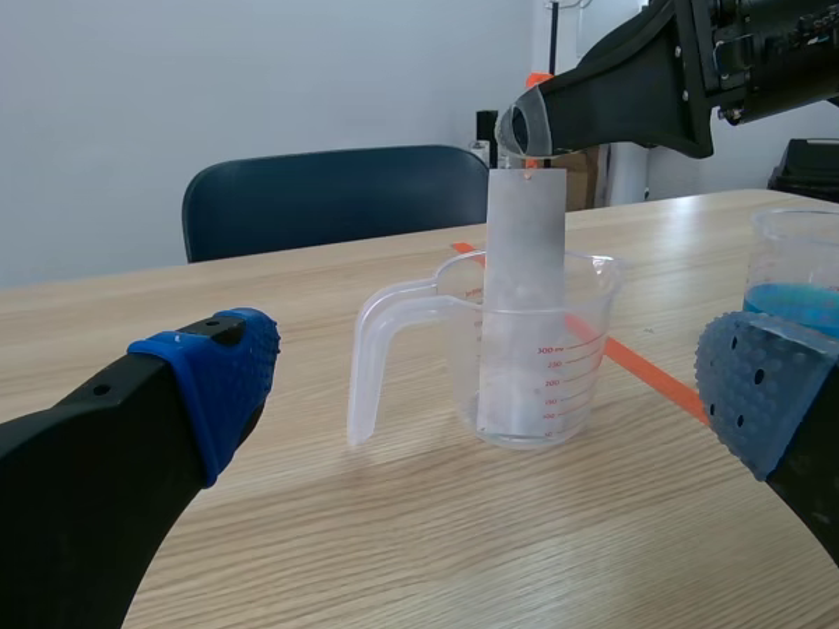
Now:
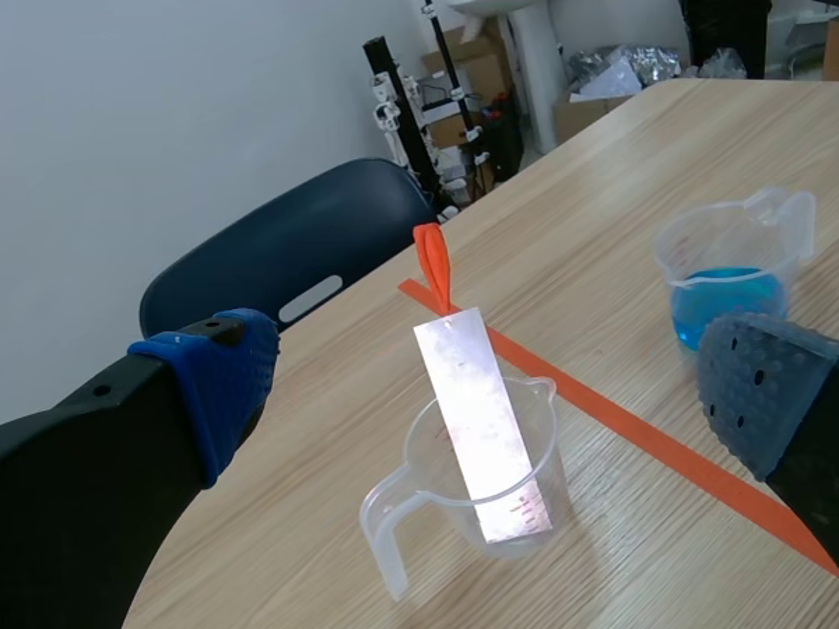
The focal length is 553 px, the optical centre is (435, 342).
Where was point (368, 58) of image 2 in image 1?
[477, 120]
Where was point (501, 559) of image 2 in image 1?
[489, 450]
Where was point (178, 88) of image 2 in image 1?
[305, 64]
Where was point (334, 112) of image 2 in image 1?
hidden
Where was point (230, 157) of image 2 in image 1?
[322, 142]
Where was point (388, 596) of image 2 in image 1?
[343, 445]
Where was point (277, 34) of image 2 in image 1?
[408, 66]
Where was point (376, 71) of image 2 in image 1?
[479, 136]
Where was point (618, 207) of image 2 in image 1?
[694, 248]
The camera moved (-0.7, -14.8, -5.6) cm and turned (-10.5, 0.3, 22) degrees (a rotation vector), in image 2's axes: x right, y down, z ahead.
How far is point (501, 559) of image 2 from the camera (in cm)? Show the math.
In image 1: (489, 450)
Lens distortion: small
With the camera's turn undone = (489, 450) rotated by (10.5, -0.3, -22) degrees = (502, 323)
Shift in y = 323 - 559 = -236 px
Pixels from centre = 323 - 342 = -19 px
Depth = (focal length * move down - pixels from centre * move ahead) / shift = (553 * (-14.8) - (-19) * (-5.6)) / (-236) = (-8184.4 - 106.4) / (-236) = -8290.8 / (-236) = 35.1 cm
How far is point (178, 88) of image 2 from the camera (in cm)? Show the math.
In image 1: (305, 64)
Lens distortion: small
With the camera's turn undone = (305, 64) rotated by (10.5, -0.3, -22) degrees = (162, 6)
Shift in y = 6 - 88 = -82 px
Pixels from centre = 6 - 342 = -336 px
Depth = (focal length * move down - pixels from centre * move ahead) / shift = (553 * (-14.8) - (-336) * (-5.6)) / (-82) = (-8184.4 - 1881.6) / (-82) = -10066 / (-82) = 122.8 cm
